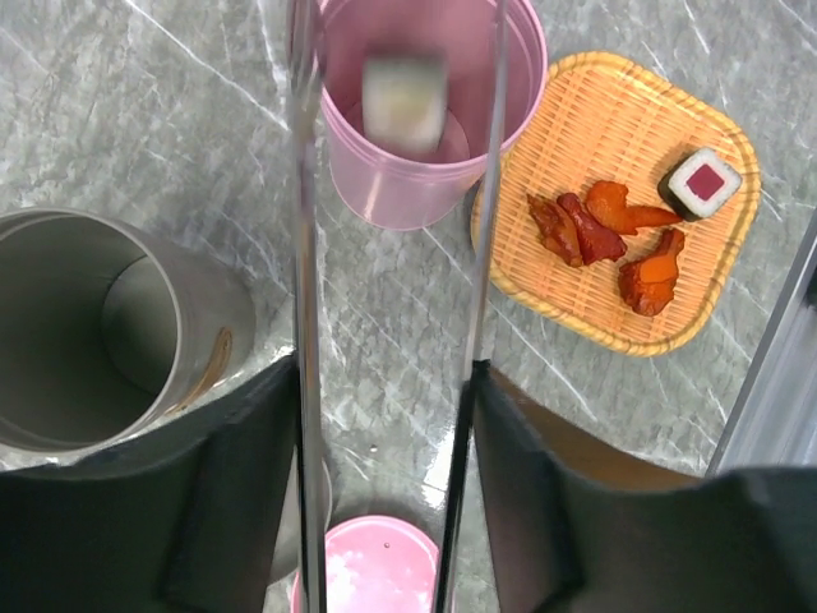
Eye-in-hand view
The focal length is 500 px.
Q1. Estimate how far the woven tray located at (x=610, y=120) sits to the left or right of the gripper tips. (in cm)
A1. right by 15.8 cm

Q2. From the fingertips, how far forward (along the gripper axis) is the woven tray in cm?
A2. ~27.4 cm

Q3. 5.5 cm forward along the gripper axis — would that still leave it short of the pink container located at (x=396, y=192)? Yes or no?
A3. yes

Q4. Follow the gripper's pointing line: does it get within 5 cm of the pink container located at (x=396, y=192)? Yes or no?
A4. yes

